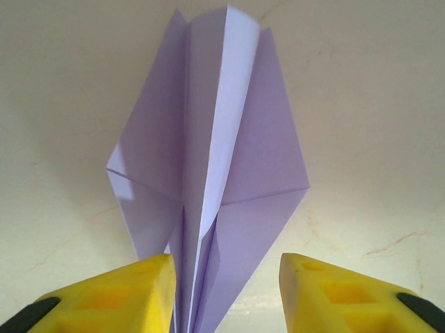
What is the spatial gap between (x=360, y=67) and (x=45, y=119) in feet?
0.635

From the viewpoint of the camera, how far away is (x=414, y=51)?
0.175 meters

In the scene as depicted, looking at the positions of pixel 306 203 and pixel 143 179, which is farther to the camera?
pixel 306 203

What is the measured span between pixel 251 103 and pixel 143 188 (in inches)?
3.19

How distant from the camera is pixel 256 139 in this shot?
16.6 cm

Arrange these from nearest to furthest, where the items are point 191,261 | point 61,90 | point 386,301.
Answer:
point 386,301
point 191,261
point 61,90

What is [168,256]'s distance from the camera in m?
0.088

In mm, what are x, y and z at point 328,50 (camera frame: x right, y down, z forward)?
(66, -73, 170)

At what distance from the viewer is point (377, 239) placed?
17.4 centimetres

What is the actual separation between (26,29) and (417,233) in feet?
0.884

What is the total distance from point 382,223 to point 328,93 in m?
0.090

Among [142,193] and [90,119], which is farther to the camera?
[90,119]

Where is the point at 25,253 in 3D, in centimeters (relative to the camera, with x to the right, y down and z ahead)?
(-11.4, 5.0, 15.7)

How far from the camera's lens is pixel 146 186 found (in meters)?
0.134

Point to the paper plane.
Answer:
(208, 159)

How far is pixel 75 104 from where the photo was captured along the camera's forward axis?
158mm

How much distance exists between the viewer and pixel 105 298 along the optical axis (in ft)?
0.235

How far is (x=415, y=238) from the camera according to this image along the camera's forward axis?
17.7 centimetres
